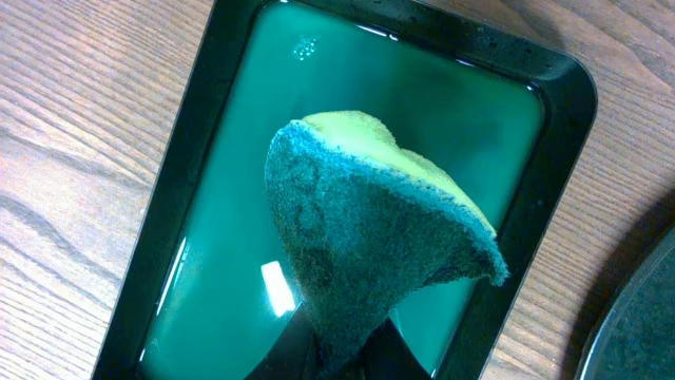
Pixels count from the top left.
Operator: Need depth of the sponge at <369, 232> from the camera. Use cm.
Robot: 6 cm
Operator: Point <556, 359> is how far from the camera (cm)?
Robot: 20 cm
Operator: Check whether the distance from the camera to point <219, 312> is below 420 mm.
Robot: yep
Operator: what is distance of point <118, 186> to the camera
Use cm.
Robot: 21 cm
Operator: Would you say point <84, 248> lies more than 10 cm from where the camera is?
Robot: yep
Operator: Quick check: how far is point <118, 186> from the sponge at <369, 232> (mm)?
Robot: 212 mm
